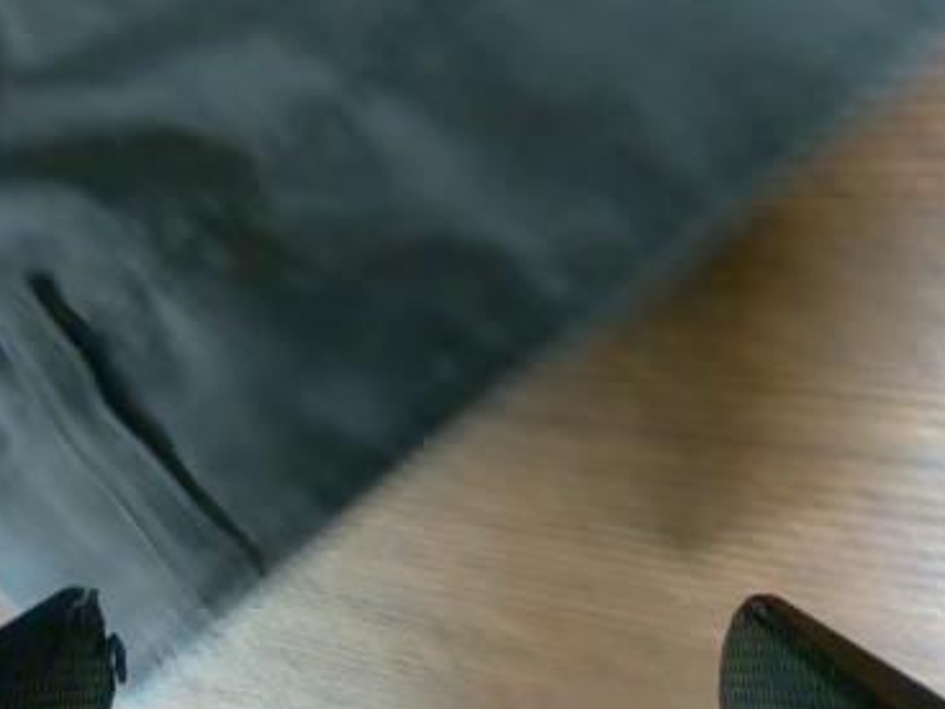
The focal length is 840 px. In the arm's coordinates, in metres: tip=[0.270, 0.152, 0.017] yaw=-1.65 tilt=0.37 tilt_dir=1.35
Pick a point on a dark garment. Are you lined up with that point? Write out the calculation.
Dark garment: pixel (147, 163)
Spot straight below the gripper: (487, 505)
Error right in the image ≈ -0.053 m
Error up in the image ≈ 0.046 m
Image right, in the arm's axes = (cos(yaw), sin(yaw)) = (cos(-1.65), sin(-1.65)) = (-0.079, -0.997)
Image up, in the arm's axes = (-sin(yaw), cos(yaw)) = (0.997, -0.079)
Move = error right × image right + error up × image up = -0.053 × (-0.079, -0.997) + 0.046 × (0.997, -0.079) = (0.050, 0.049) m
Target = tip + move = (0.270, 0.152) + (0.050, 0.049) = (0.320, 0.201) m
Distance to move = √(0.050² + 0.049²) = 0.070 m
Lined up (within 0.02 m)? 0.070 ≥ 0.02, so no
